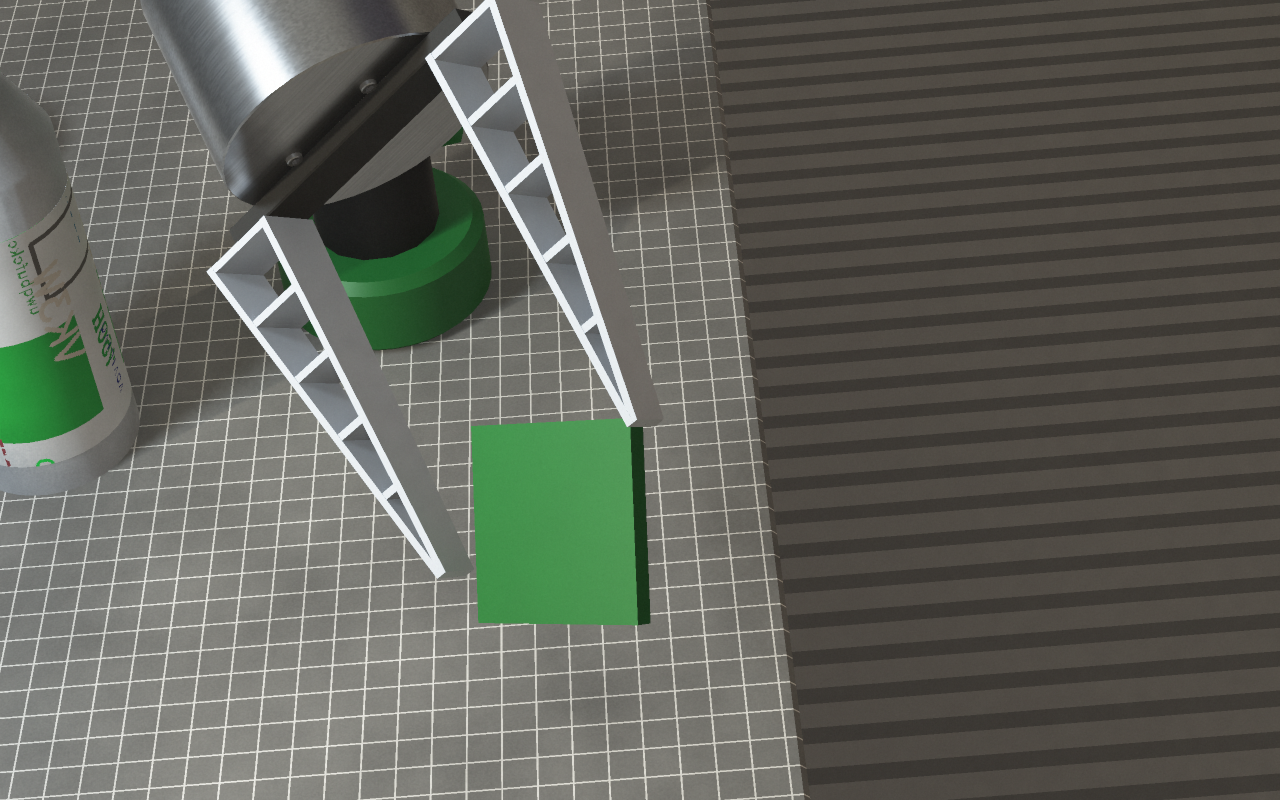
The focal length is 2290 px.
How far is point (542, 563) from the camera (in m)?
0.61
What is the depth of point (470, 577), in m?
0.81
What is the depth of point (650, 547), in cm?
81.3
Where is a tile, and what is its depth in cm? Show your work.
Position in the image: (561, 523)
Opposite edges: (556, 422), (564, 623)
Apparent size = sqrt((564 - 556)^2 + (623 - 422)^2) = 201 px
Actual size ≈ 5.3 cm
Distance = focal length * actual size / apparent size = 2290 * 5.3 / 201 = 60.4 cm
